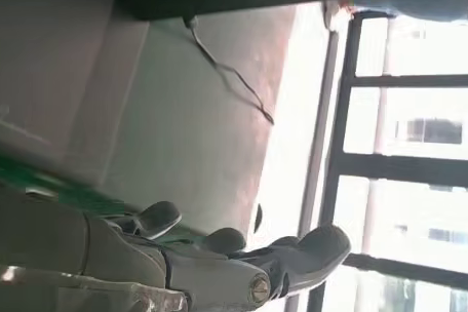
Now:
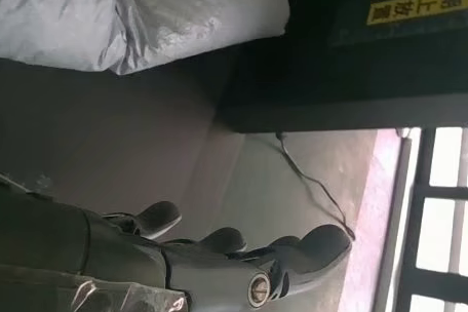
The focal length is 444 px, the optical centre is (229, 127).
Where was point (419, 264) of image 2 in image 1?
[346, 148]
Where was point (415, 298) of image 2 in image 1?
[342, 177]
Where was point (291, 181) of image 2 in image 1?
[206, 71]
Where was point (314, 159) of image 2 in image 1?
[228, 49]
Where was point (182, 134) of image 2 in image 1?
[79, 25]
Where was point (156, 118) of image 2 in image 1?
[47, 8]
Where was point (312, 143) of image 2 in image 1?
[225, 32]
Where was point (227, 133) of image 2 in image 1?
[129, 23]
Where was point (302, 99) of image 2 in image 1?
out of view
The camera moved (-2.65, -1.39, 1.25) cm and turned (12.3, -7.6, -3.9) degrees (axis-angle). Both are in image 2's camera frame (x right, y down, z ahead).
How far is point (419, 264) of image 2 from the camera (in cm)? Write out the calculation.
In image 1: (346, 148)
Lens distortion: small
With the camera's turn undone = (346, 148) rotated by (-12.3, 7.6, 3.9) degrees = (412, 260)
Shift in x = 412 - 419 = -7 px, too small to triangulate
Estimated depth ≈ 206.7 cm
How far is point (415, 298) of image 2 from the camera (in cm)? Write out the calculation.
In image 1: (342, 177)
Lens distortion: small
With the camera's turn undone = (342, 177) rotated by (-12.3, 7.6, 3.9) degrees = (408, 293)
Shift in x = 408 - 415 = -7 px, too small to triangulate
Estimated depth ≈ 201.9 cm
